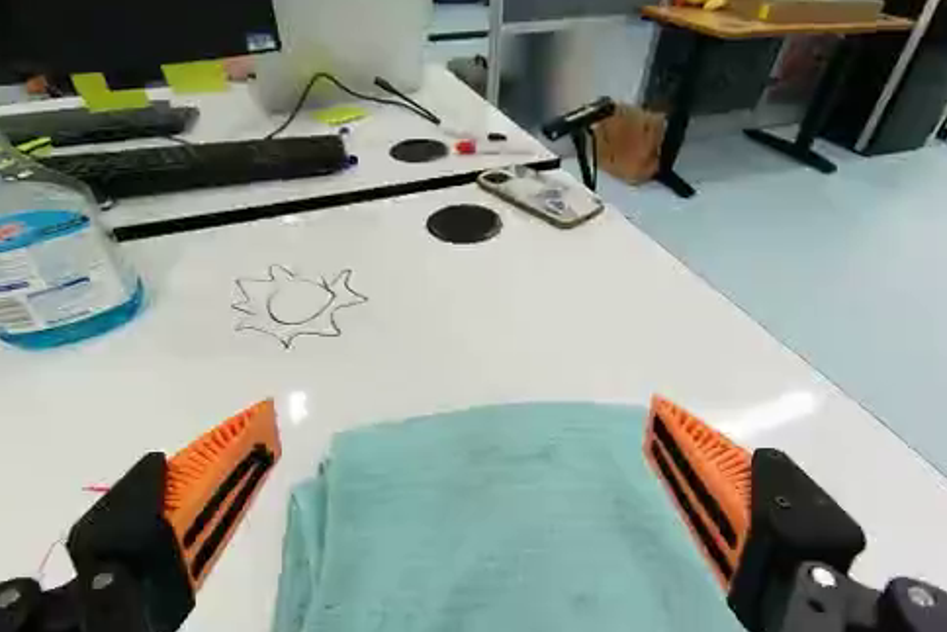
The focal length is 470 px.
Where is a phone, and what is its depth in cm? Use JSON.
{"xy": [542, 194], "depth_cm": 58.9}
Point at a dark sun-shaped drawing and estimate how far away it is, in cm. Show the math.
Position in the image: (296, 304)
Endpoints: (231, 306), (359, 306)
Size in the image = 359 - 231 = 128 px
True size ≈ 12.1 cm
Depth = focal length * true size / size in the image = 470 * 12.1 / 128 = 44.4 cm
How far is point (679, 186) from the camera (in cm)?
226.7
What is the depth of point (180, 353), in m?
0.395
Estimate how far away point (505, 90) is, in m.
2.324
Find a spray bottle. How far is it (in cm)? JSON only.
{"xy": [40, 243], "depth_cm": 35.1}
